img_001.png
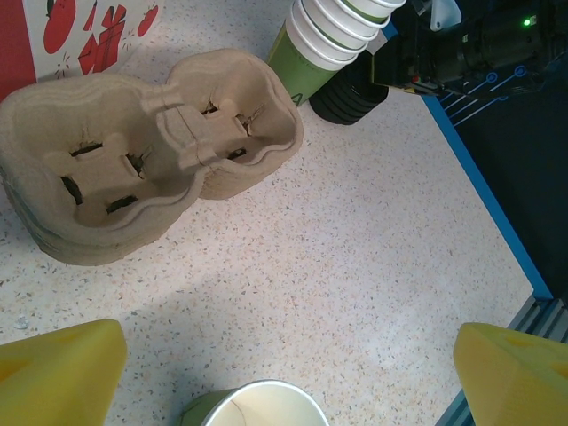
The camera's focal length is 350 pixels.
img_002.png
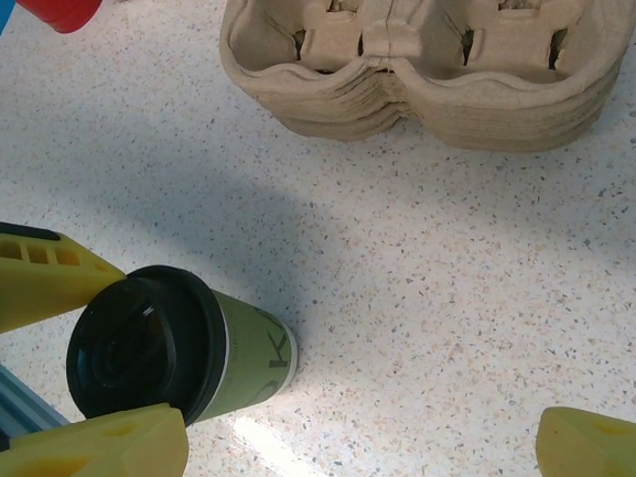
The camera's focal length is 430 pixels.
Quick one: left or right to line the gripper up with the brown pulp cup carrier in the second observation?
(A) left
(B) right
(B)
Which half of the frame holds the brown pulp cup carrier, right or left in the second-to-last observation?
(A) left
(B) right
(A)
